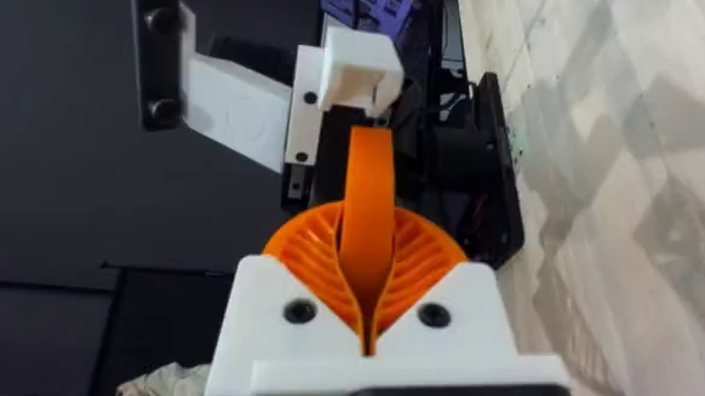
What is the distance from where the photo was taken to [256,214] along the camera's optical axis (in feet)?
7.333

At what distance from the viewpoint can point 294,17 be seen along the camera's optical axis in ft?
9.330

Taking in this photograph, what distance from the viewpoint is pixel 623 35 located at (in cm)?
27.3

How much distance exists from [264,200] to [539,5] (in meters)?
1.998

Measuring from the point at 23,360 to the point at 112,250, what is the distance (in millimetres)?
548

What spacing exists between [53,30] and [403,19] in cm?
263.1

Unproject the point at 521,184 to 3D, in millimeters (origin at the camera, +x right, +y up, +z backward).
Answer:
(147, 12, -385)

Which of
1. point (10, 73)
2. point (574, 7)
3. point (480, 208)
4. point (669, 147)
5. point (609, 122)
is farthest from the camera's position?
point (10, 73)

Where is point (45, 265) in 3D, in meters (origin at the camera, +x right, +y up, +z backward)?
(-1.410, -0.312, -2.040)

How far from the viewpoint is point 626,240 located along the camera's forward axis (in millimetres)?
252

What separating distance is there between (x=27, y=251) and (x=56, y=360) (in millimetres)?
533

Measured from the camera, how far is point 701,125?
21.0 centimetres

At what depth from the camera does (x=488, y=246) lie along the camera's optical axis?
0.418 m

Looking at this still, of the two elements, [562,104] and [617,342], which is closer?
[617,342]

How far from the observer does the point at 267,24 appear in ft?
9.148

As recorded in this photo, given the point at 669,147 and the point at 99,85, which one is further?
the point at 99,85

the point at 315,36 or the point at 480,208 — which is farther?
the point at 315,36

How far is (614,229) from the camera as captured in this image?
0.263 metres

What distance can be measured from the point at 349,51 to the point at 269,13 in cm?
290.1

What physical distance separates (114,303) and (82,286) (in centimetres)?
37.2

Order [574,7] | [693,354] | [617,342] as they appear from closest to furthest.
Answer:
[693,354] → [617,342] → [574,7]

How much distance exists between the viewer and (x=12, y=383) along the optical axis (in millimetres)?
1832

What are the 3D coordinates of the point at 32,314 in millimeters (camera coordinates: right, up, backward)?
(-1413, -513, -1962)
